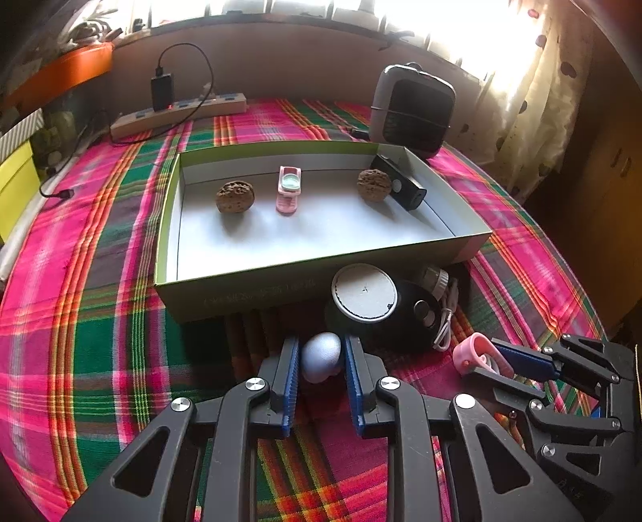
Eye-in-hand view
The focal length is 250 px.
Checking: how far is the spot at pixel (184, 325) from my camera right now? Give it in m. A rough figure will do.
0.12 m
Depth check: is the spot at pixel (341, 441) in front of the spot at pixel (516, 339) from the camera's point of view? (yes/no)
Yes
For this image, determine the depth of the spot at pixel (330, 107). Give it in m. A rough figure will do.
0.45 m
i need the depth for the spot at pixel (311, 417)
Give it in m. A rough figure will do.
0.11 m
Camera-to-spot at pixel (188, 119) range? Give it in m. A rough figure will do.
0.32 m
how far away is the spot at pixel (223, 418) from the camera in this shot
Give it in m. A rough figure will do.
0.06 m
